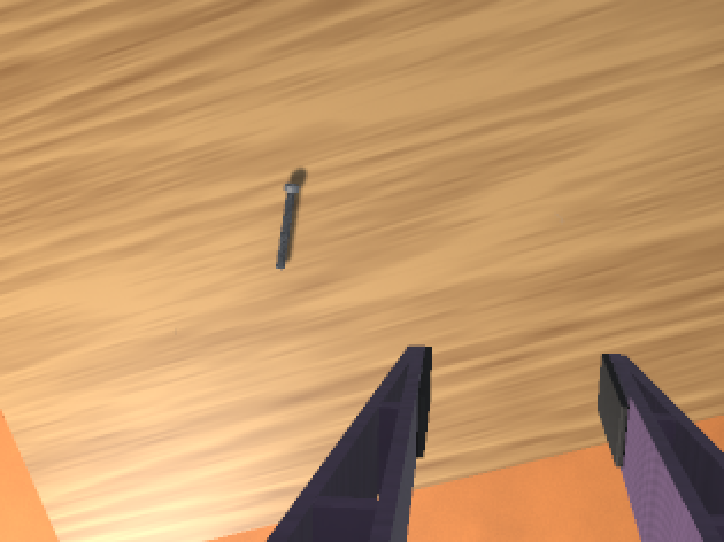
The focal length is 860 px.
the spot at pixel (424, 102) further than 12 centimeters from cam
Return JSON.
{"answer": true}
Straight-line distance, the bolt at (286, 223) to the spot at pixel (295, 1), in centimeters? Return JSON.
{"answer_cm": 6.6}
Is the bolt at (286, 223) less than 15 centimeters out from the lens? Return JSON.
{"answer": false}
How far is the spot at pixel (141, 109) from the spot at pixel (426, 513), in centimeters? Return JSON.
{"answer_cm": 15.9}
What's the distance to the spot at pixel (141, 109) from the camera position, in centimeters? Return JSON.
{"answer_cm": 27.0}
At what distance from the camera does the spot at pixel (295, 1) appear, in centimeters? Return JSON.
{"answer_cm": 25.4}
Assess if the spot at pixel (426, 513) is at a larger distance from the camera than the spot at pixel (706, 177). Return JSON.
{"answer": true}
